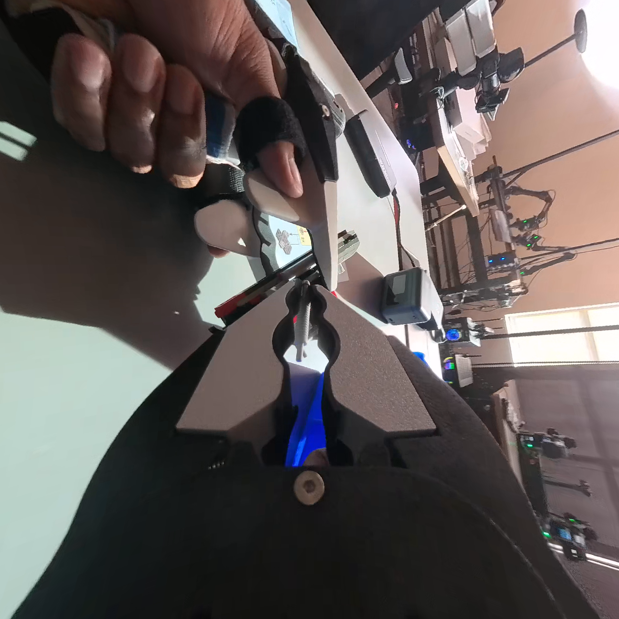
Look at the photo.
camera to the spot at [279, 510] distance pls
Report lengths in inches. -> 1.9
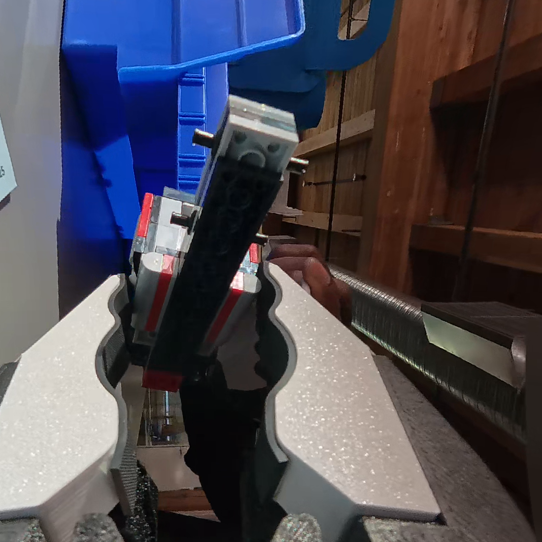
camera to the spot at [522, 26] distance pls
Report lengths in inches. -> 141.0
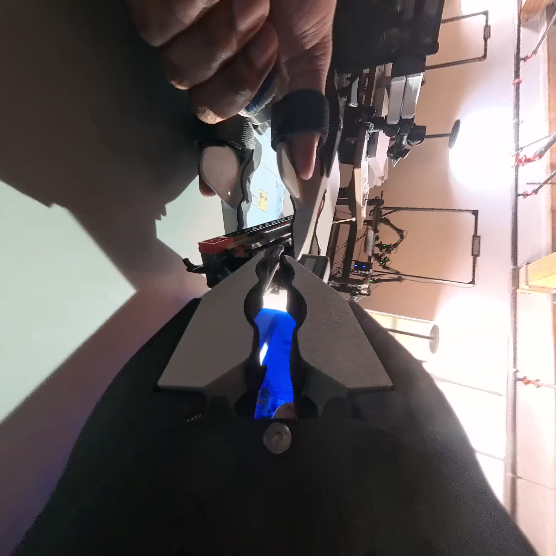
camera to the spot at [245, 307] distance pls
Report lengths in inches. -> 3.6
